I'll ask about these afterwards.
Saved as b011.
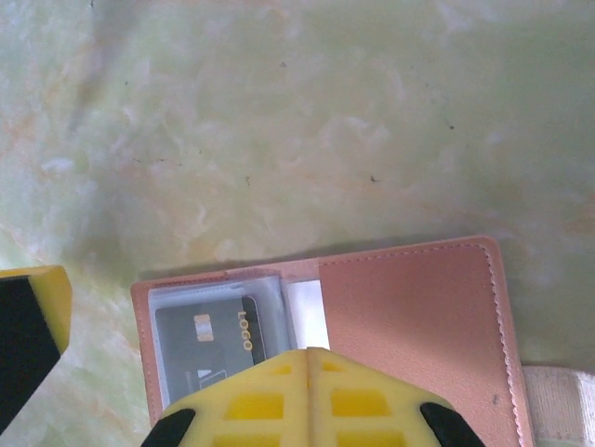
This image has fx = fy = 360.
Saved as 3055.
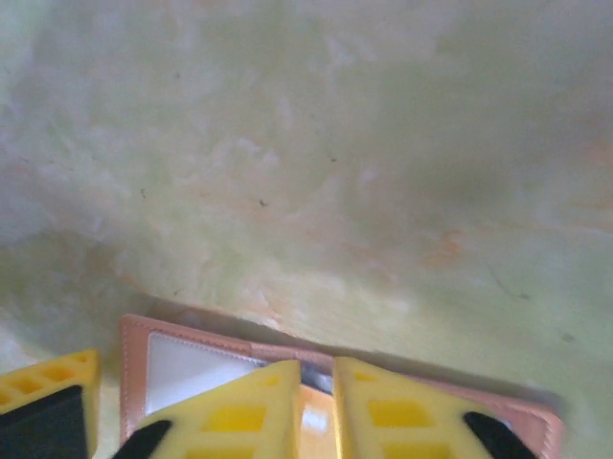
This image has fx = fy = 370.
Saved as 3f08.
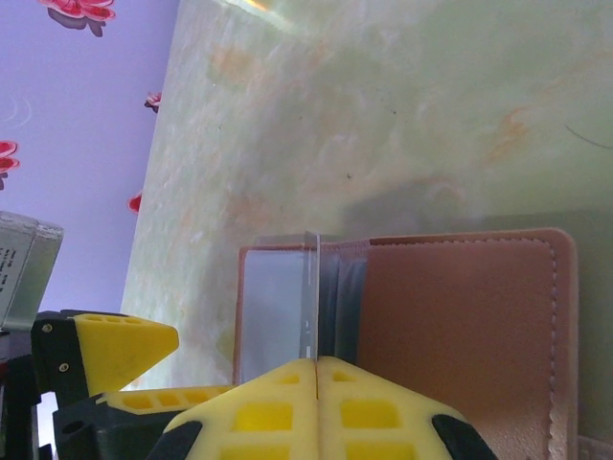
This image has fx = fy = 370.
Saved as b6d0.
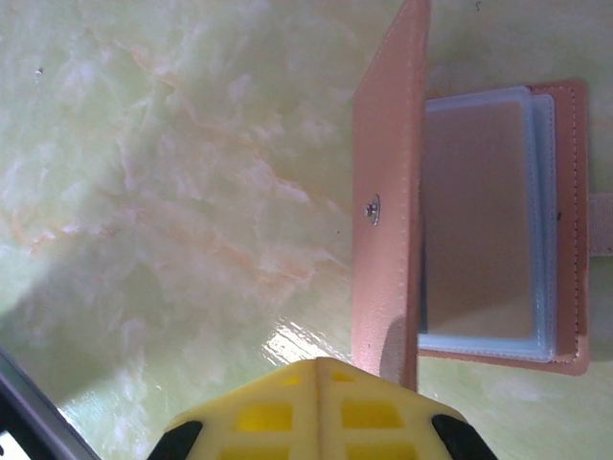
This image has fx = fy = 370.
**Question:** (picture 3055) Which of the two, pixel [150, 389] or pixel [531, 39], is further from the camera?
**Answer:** pixel [150, 389]

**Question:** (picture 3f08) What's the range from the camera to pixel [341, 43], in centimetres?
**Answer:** 17.4

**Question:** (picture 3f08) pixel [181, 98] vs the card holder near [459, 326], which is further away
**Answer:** pixel [181, 98]

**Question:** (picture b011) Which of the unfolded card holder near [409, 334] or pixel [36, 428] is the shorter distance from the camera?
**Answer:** unfolded card holder near [409, 334]

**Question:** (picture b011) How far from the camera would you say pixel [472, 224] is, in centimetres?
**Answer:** 11.5

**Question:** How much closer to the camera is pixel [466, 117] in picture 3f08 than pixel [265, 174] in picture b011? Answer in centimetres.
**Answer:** 3.8

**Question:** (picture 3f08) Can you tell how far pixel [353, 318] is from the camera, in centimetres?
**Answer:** 12.3

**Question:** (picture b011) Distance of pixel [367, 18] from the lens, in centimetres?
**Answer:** 12.8

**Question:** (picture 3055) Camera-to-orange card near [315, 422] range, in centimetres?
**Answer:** 13.7

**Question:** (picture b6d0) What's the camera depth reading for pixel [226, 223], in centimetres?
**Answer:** 18.9

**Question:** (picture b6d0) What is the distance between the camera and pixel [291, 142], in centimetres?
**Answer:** 17.7

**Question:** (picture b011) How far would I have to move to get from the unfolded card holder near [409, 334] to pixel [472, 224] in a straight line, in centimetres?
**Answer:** 4.2

